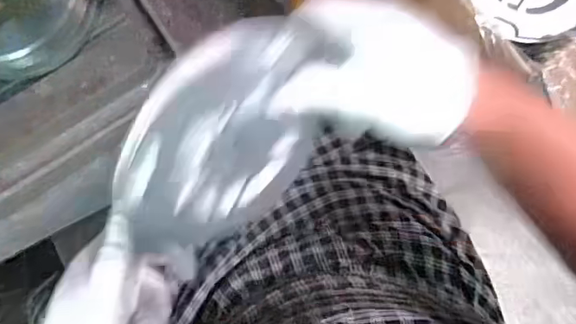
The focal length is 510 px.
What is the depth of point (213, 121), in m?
0.286
